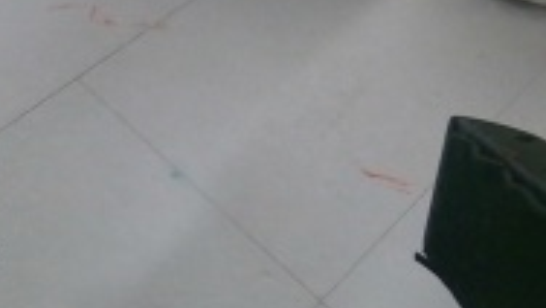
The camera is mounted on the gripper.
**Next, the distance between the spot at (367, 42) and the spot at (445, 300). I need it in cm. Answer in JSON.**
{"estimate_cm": 8.5}

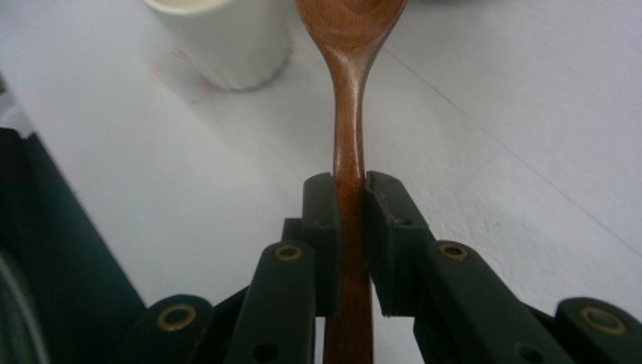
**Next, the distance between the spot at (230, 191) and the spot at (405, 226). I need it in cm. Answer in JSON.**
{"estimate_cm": 13.8}

